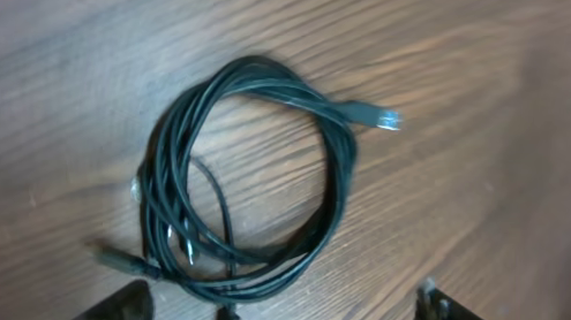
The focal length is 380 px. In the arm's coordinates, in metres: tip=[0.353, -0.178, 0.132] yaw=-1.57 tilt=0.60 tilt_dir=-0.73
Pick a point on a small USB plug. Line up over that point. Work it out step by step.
Small USB plug: at (362, 113)
Going straight down, the gripper lands at: (190, 222)
Gap right in the image: about 0.107 m
Gap up in the image: about 0.067 m
Image right, in the arm's axes = (cos(yaw), sin(yaw)) = (cos(-1.57), sin(-1.57)) = (0.001, -1.000)
Image up, in the arm's axes = (-sin(yaw), cos(yaw)) = (1.000, 0.001)
Move = gap right * image right + gap up * image up = 0.107 * (0.001, -1.000) + 0.067 * (1.000, 0.001) = (0.067, -0.107) m
Target = tip + move = (0.353, -0.178) + (0.067, -0.107) = (0.420, -0.285) m
Distance to move = sqrt(0.067^2 + (-0.107)^2) = 0.126 m
Already lined up (within 0.02 m)? 0.126 >= 0.02, so no
